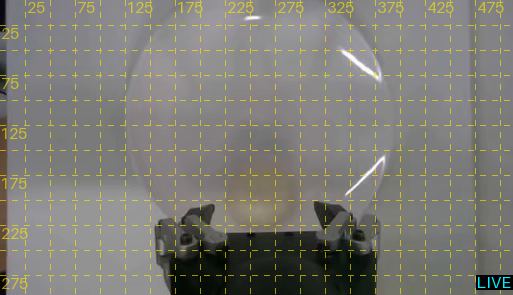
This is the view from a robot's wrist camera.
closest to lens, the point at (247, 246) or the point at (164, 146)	point at (247, 246)
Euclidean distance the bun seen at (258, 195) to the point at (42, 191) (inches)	9.6
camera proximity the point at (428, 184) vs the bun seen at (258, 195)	bun seen at (258, 195)
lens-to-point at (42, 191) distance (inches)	11.5
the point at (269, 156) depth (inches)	13.0
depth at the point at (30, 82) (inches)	11.5
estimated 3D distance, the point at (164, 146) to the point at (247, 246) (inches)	7.4
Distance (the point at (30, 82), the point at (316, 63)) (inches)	13.2
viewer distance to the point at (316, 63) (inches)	13.3
